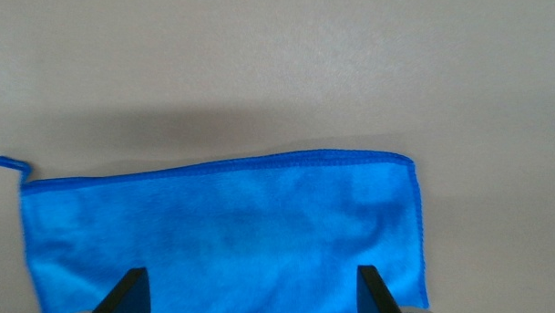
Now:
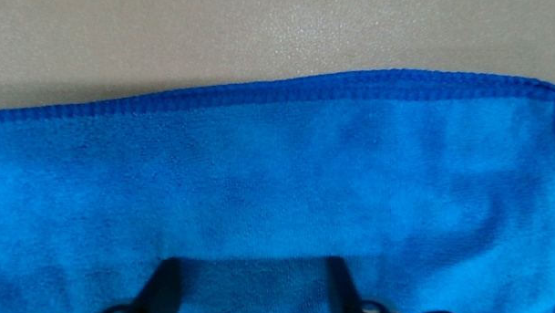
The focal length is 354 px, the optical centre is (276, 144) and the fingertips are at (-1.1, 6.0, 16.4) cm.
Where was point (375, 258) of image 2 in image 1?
[318, 252]
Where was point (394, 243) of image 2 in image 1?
[328, 243]
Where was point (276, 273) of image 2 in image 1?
[262, 261]
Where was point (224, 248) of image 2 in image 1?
[234, 247]
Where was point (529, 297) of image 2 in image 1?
[400, 270]
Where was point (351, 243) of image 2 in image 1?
[304, 243]
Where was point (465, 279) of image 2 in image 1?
[365, 261]
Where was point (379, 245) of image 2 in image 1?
[320, 244]
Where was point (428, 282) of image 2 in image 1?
[346, 264]
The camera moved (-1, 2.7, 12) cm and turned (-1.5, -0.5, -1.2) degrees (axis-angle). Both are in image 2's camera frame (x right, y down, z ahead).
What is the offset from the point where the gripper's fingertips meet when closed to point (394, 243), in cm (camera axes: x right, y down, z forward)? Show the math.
In image 1: (328, 243)
Lens distortion: small
Without the rotation = (328, 243) rotated by (1.5, 0.5, 1.2) degrees = (329, 234)
Disparity in x = 329 − 394 = -65 px
Pixels from centre = 329 − 276 = 53 px
Depth = (focal length × move right − pixels from centre × move ahead) ÷ disparity = (354 × (-1) − 53 × 12) ÷ (-65) = (-354 − 636) ÷ (-65) = -990 ÷ (-65) = 15.2 cm
Right of the camera = (x − centre x) × depth ÷ focal length = (394 − 276) × 15.2 ÷ 354 = 5.1 cm
Down from the camera = (y − centre y) × depth ÷ focal length = (243 − 144) × 15.2 ÷ 354 = 4.3 cm
Offset = (right, down, depth) − fingertips = (5.1, 4.3, 15.2) − (-1.1, 6.0, 16.4) = (6.2, -1.7, -1.2) cm
Between the fingers? no
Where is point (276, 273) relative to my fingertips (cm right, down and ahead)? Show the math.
In image 1: (262, 261)
Lens distortion: small
Without the rotation = (262, 261) rotated by (1.5, 0.5, 1.2) degrees = (263, 250)
Disparity in y = 250 − 273 = -23 px
Pixels from centre = 250 − 144 = 106 px
Depth = (focal length × move down − pixels from centre × move ahead) ÷ disparity = (354 × 2.7 − 106 × 12) ÷ (-23) = (955.8 − 1272) ÷ (-23) = -316.2 ÷ (-23) = 13.7 cm
Right of the camera = (x − centre x) × depth ÷ focal length = (276 − 276) × 13.7 ÷ 354 = 0.0 cm
Down from the camera = (y − centre y) × depth ÷ focal length = (273 − 144) × 13.7 ÷ 354 = 5.0 cm
Offset = (right, down, depth) − fingertips = (0.0, 5.0, 13.7) − (-1.1, 6.0, 16.4) = (1.1, -1.0, -2.7) cm
Between the fingers? maybe
